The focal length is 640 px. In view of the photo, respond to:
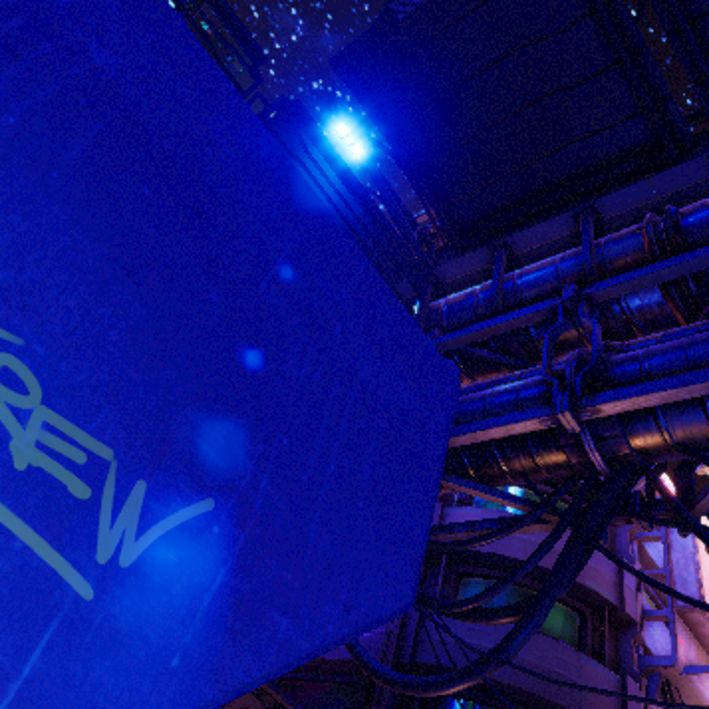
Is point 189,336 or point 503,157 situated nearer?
point 189,336

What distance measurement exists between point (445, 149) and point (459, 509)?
34.8ft

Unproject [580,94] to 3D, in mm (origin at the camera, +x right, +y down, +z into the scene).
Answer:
(3455, -4101, 10210)

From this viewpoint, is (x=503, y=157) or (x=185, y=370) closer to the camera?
(x=185, y=370)

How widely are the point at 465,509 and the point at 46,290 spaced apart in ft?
53.0

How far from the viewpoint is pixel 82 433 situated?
3.48 metres

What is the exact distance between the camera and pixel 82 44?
423 cm

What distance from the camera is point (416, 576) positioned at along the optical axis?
560 cm

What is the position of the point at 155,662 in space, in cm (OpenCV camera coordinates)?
(-111, 168, 350)

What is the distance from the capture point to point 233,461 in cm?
433

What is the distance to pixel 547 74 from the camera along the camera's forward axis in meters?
10.1

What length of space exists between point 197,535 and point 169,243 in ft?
6.57

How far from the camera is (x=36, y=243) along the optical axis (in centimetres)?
355

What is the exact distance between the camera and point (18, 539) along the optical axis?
307 cm

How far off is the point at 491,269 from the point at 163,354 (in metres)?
9.13

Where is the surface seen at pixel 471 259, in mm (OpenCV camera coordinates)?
(2090, -1820, 12121)

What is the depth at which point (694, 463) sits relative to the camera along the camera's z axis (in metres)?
8.92

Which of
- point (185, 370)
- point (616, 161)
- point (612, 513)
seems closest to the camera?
point (185, 370)

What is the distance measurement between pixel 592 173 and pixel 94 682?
1031cm

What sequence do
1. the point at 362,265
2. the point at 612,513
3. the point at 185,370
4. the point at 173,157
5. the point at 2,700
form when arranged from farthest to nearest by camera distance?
the point at 612,513 → the point at 362,265 → the point at 173,157 → the point at 185,370 → the point at 2,700

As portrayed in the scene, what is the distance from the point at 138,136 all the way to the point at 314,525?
125 inches

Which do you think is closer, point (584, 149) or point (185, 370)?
point (185, 370)

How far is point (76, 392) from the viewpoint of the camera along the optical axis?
3.52 metres
